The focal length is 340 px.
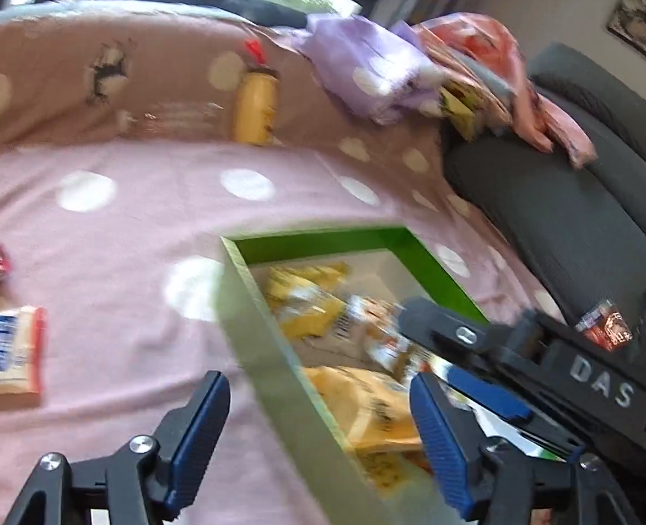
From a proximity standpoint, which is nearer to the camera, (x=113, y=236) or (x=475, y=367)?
(x=475, y=367)

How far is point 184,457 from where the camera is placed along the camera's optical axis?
0.072m

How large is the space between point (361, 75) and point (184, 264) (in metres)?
0.491

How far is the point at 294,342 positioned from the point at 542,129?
883 millimetres

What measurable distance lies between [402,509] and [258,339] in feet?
0.549

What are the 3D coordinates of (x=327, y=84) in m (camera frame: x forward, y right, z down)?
(0.582, 0.008, -0.340)

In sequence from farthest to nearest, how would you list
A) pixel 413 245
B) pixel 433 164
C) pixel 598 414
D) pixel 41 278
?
pixel 433 164 → pixel 413 245 → pixel 41 278 → pixel 598 414

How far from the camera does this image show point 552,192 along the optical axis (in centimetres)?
70.6

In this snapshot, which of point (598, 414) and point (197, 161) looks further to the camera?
point (197, 161)

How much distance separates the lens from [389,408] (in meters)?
0.172

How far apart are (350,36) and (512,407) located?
719 millimetres

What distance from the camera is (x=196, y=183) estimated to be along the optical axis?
0.397 m

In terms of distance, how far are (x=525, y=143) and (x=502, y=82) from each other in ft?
0.616

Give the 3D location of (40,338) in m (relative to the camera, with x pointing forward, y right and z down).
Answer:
(0.183, -0.212, 0.051)

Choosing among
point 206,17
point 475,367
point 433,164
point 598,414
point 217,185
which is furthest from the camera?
point 433,164

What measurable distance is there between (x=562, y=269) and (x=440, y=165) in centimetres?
41.8

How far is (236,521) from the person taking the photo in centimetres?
15.7

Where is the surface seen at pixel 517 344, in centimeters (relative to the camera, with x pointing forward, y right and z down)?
(8.5, 5.7, 2.3)

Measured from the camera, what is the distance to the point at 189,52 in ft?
1.488

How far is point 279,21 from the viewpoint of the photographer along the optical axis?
113.4 centimetres

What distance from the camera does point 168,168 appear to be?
1.305 ft

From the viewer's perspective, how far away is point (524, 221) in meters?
0.728

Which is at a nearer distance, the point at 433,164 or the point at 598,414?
the point at 598,414
